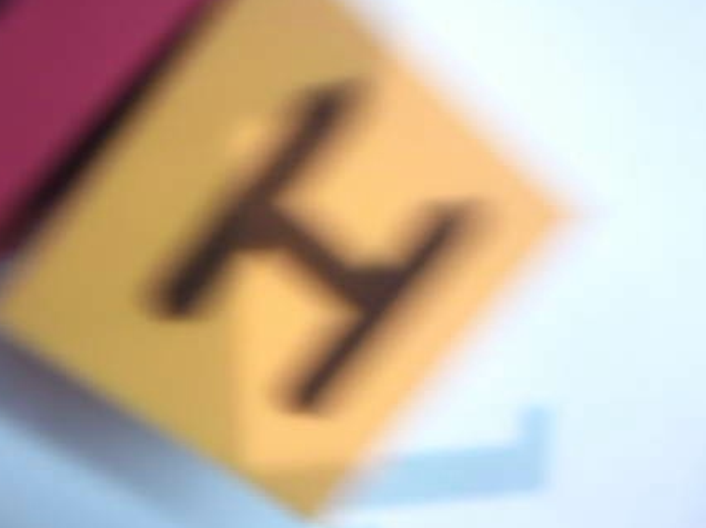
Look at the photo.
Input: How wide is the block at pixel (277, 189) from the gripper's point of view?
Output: Best guess: 0.044 metres.
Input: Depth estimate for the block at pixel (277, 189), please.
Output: The camera is 0.080 metres from the block at pixel (277, 189).
